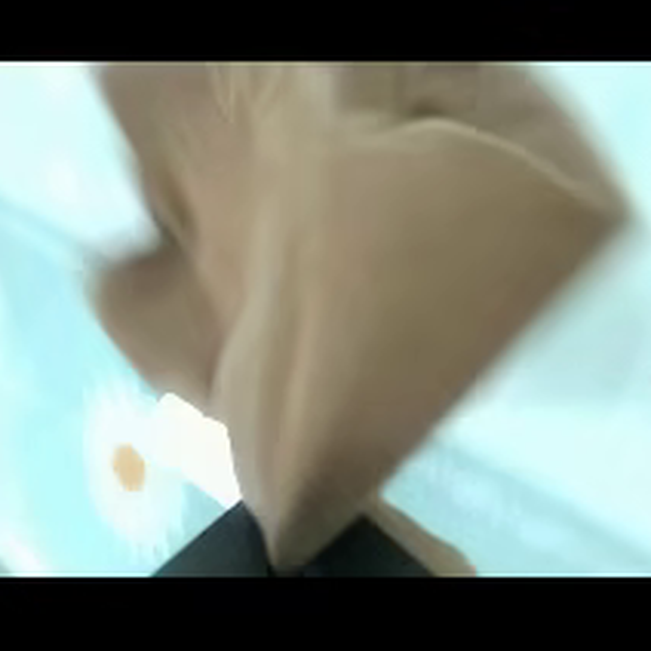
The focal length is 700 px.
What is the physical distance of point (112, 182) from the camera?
462 millimetres

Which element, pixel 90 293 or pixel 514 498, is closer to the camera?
pixel 514 498

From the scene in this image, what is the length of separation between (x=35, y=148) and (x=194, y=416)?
0.24 m

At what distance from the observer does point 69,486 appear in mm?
549

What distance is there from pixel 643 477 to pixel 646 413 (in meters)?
0.03

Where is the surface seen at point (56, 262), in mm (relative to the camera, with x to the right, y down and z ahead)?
(-200, -47, 517)

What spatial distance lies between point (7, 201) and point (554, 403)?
1.470 ft

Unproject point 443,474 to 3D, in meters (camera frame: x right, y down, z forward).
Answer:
(0.055, 0.069, 0.327)

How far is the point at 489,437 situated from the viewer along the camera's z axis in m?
0.31

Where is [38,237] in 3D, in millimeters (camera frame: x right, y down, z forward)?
(-218, -67, 528)

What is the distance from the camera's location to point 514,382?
0.30 meters

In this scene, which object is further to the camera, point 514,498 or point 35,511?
point 35,511

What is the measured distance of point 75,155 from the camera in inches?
19.02

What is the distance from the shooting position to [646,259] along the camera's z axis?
26.3cm

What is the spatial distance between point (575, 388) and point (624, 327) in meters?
0.03

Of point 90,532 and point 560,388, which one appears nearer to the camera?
point 560,388

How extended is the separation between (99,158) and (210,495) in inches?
9.21

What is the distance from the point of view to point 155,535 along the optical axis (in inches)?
19.09

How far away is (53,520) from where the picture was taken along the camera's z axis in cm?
57.0

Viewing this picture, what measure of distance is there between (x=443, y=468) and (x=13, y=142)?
41.0cm

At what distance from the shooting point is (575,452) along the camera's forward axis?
0.944ft
